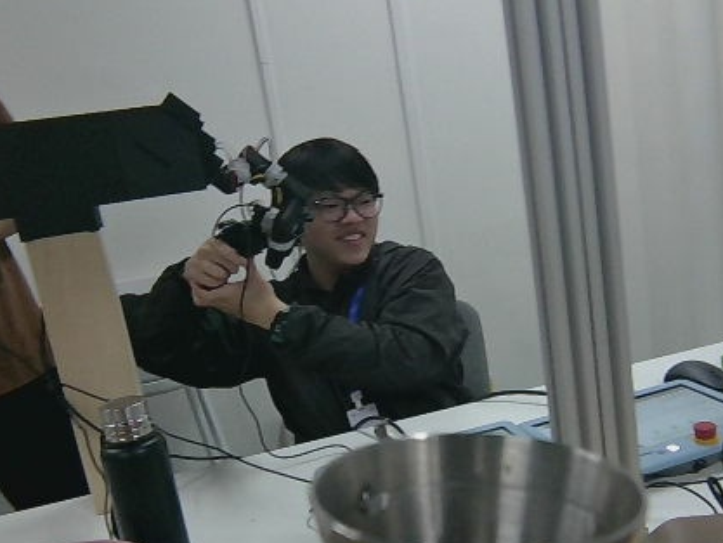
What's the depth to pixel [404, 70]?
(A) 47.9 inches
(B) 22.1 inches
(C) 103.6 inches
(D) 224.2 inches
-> (C)
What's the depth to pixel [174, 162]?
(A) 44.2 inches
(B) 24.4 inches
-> (A)
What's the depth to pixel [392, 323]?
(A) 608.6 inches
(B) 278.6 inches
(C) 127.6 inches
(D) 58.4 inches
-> (D)
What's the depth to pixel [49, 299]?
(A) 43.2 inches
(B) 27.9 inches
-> (A)
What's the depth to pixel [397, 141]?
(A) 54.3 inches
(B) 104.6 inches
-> (B)
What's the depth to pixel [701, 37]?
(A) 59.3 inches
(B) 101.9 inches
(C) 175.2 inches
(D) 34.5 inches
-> (B)
